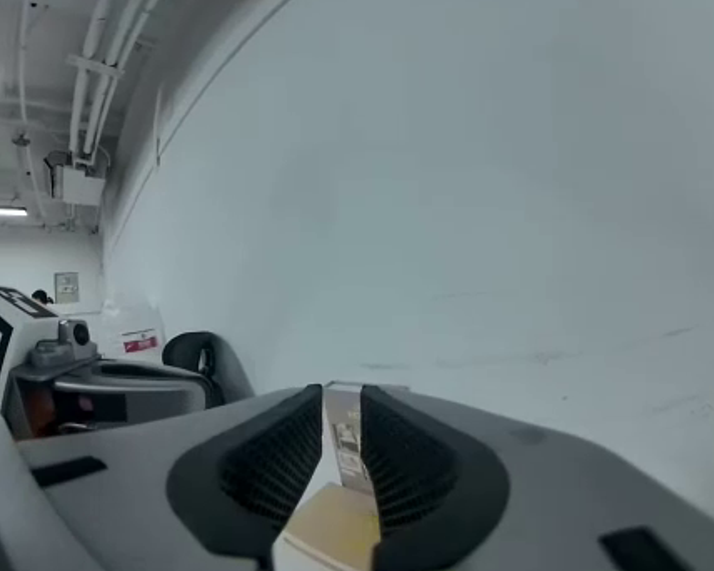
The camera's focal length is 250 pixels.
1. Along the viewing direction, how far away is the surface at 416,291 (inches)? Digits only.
16.2
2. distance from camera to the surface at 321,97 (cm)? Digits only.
48.8
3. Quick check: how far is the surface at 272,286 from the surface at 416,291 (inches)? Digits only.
14.3
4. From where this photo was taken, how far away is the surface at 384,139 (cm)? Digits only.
41.9
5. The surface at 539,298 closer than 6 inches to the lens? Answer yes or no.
no
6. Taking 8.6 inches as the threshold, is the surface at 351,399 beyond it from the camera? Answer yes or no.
yes
